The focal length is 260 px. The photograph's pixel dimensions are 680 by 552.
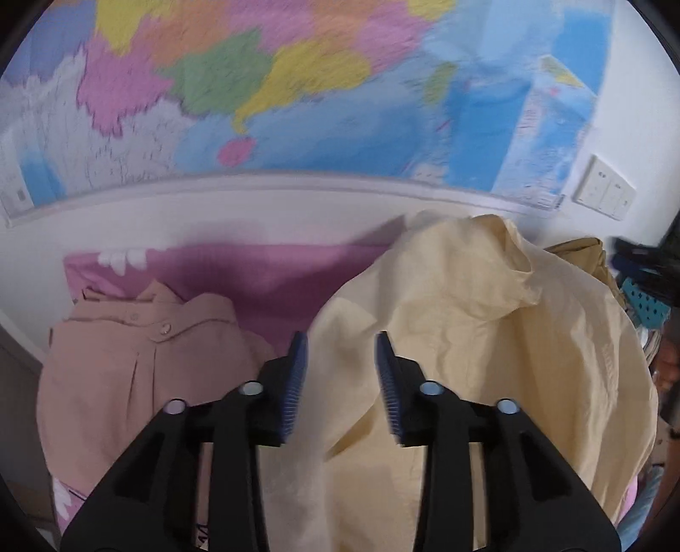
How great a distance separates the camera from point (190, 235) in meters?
0.255

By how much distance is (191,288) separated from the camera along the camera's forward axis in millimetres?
273

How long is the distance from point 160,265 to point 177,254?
0.089 ft

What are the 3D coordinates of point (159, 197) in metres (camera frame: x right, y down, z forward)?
(-0.186, -0.079, 0.213)

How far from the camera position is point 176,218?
0.773 feet

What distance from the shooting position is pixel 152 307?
9.64 inches

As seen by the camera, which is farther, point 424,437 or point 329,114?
point 329,114

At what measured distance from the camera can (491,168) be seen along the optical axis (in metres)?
0.228

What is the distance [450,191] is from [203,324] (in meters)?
0.279

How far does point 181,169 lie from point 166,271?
129 millimetres

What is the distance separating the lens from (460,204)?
26.1cm

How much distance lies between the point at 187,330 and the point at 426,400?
226 millimetres

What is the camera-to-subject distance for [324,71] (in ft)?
0.505

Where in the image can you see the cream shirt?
[467, 340]

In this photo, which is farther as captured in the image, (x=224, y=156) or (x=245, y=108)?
(x=224, y=156)

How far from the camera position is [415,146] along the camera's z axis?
0.690 feet

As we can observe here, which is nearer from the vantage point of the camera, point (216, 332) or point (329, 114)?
point (329, 114)

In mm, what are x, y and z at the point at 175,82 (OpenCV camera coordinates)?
(-133, -154, 135)
